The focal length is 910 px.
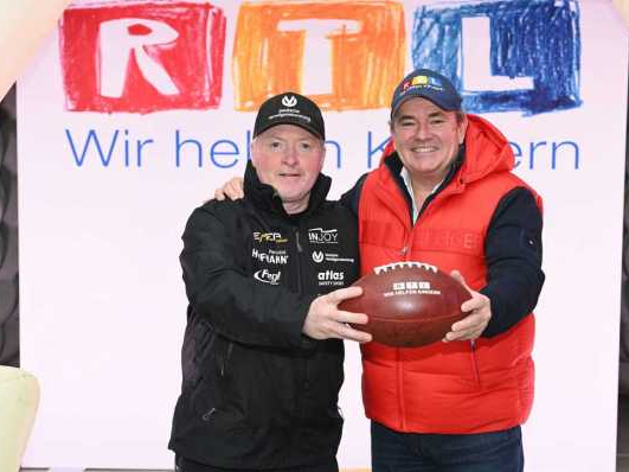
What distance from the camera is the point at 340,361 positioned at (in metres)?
2.36

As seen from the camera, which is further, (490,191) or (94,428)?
(94,428)

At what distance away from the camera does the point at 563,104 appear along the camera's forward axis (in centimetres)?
392

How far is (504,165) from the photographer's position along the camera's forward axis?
240 centimetres

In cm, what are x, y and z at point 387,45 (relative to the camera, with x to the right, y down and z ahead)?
(32, -82, 394)

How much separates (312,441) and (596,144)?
2237 mm

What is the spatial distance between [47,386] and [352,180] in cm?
166

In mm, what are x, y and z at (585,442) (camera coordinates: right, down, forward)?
(1207, 920, 4051)

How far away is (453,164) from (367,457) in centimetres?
211

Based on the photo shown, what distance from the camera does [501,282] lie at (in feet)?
7.22

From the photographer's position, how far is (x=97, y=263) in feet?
13.4

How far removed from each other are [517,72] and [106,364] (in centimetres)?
223

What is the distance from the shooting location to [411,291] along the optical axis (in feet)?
6.99

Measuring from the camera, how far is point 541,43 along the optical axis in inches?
154

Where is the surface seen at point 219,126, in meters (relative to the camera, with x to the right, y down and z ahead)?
(-0.42, -0.48, 4.00)

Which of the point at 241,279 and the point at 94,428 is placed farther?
the point at 94,428

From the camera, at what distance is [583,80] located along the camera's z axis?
12.8 feet

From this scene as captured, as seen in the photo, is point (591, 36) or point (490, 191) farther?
point (591, 36)

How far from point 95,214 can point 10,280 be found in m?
1.69

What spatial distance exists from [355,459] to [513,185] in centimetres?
213

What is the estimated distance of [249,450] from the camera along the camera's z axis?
7.23ft
